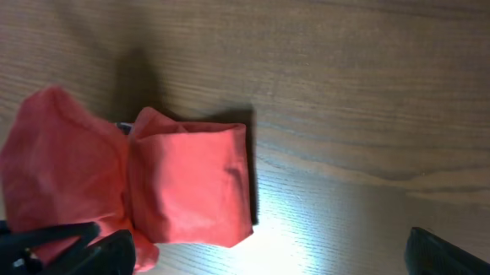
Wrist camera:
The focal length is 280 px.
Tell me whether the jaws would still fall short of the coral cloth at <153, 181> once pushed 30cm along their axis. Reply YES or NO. NO
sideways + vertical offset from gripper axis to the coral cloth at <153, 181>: left 14.4cm, then down 10.6cm
